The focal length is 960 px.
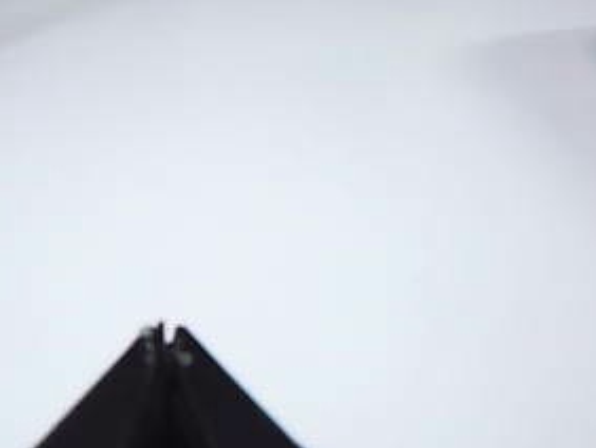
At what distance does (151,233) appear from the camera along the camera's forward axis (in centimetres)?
32.2

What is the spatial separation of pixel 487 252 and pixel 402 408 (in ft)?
0.252

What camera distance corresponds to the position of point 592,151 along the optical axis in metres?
0.378

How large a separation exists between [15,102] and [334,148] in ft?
0.444

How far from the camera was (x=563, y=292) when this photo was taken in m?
0.309

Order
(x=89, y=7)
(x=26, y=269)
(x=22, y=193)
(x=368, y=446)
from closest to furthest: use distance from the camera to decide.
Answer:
(x=368, y=446), (x=26, y=269), (x=22, y=193), (x=89, y=7)

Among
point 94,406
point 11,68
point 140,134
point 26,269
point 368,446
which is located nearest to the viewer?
point 94,406

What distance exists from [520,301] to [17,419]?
0.153 m

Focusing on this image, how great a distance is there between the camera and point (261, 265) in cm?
31.2

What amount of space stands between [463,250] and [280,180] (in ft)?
0.232

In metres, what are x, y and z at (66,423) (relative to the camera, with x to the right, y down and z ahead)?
(-0.024, 0.021, 0.099)

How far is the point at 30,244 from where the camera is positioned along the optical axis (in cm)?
31.4

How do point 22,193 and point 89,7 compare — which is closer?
point 22,193

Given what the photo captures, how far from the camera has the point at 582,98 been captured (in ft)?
1.348

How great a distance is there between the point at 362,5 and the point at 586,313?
0.231m

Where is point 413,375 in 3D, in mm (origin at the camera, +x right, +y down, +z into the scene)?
(31, 42, 277)

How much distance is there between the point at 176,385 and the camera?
0.361 feet

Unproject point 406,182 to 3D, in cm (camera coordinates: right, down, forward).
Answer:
(3.9, -1.5, 35.5)

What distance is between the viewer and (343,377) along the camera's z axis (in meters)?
0.275

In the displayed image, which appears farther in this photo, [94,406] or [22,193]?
[22,193]

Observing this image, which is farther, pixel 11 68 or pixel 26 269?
pixel 11 68

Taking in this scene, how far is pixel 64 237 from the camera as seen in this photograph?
31.7cm

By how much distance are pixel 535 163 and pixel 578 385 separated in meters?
0.113
